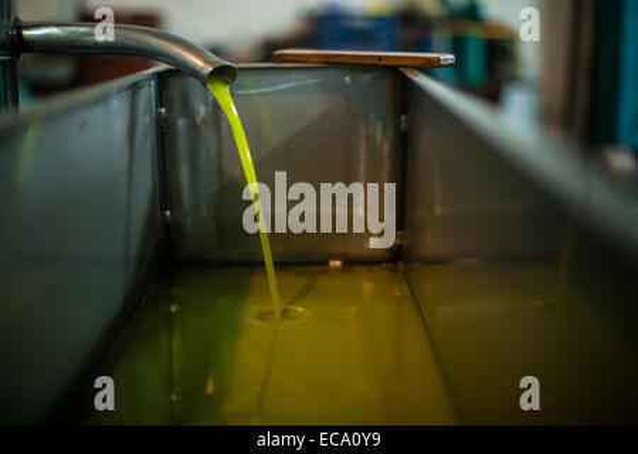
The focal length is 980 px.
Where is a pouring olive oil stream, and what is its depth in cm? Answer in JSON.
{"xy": [251, 179], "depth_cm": 116.1}
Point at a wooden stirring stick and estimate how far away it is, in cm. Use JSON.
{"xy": [366, 58], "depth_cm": 121.2}
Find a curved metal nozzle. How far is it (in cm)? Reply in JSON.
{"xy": [122, 46], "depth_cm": 109.4}
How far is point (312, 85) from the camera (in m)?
1.240
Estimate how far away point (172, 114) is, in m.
1.220
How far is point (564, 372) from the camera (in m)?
0.777
